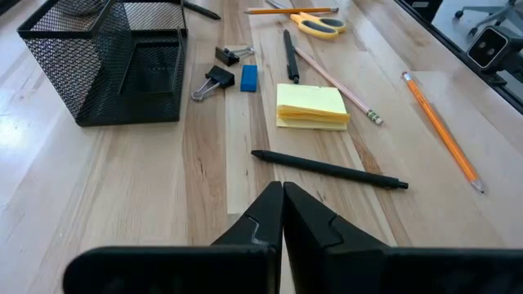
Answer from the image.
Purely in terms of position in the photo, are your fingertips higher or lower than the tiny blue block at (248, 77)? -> lower
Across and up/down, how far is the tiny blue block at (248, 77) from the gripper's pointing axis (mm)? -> left 30; up 27
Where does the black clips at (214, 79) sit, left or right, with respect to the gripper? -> left
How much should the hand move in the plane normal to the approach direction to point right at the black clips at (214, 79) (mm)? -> left 72; up 25
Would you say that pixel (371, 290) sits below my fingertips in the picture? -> yes
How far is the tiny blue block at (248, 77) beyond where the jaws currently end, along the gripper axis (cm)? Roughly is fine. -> 25
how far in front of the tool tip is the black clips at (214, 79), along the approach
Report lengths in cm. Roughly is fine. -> 24
